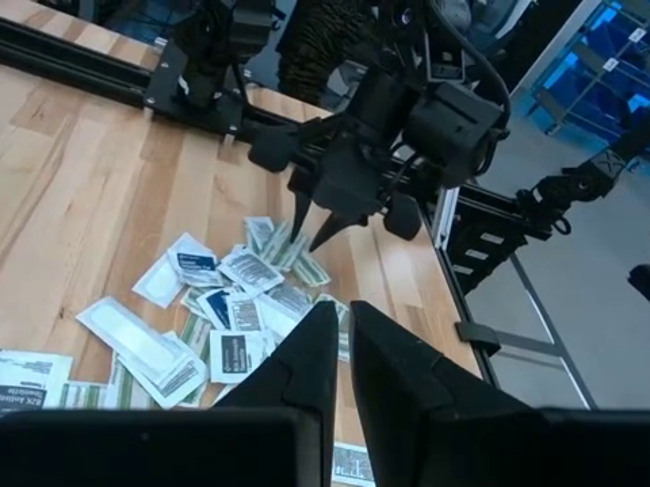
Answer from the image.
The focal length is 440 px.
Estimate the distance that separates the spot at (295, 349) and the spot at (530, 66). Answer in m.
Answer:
0.596 metres
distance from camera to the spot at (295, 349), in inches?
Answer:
3.0 inches
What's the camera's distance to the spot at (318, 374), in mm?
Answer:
68 millimetres
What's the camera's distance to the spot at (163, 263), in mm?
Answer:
402 millimetres
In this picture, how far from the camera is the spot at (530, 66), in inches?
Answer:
21.9 inches
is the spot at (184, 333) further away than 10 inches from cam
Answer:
yes
